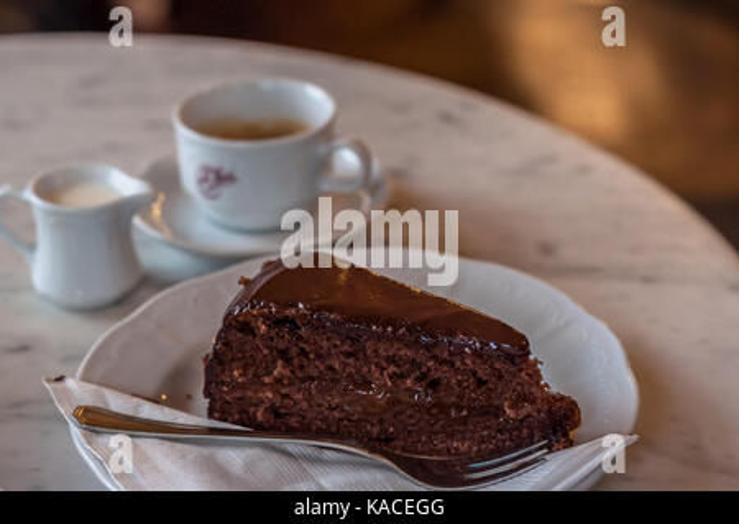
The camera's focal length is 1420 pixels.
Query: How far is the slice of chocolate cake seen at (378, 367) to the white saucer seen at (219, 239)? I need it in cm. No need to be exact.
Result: Straight line: 13 centimeters.
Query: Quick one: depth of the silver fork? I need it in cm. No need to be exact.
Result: Depth: 49 centimeters.
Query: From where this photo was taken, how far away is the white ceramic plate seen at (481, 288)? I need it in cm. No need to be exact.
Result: Maybe 56 centimeters.
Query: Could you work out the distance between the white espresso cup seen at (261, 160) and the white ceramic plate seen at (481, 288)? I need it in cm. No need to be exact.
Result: Somewhere around 12 centimeters.
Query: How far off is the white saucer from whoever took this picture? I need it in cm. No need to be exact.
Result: Looks like 63 centimeters.
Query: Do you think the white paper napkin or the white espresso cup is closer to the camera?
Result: Going with the white paper napkin.
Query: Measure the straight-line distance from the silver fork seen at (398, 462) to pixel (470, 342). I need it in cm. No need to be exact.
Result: roughly 5 centimeters
